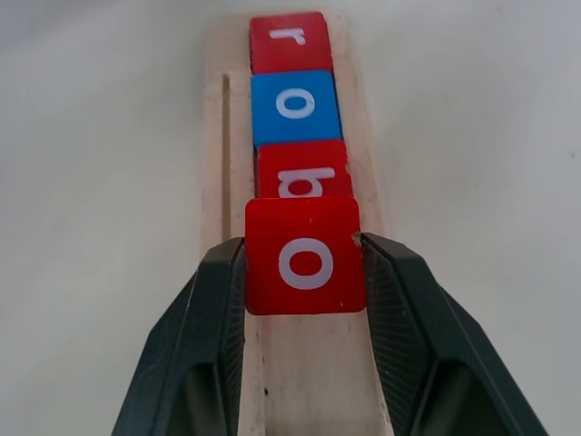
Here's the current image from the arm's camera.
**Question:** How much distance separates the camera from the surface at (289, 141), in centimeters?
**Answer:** 12.0 centimeters

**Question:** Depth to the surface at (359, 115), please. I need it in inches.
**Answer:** 5.4 inches

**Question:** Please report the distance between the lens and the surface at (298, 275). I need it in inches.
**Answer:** 3.7 inches

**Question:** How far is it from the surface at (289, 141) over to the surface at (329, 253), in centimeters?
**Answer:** 4.4 centimeters

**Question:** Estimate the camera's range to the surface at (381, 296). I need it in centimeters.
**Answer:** 8.0 centimeters

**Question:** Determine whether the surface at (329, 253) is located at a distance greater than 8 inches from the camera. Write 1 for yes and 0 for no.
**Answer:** 0

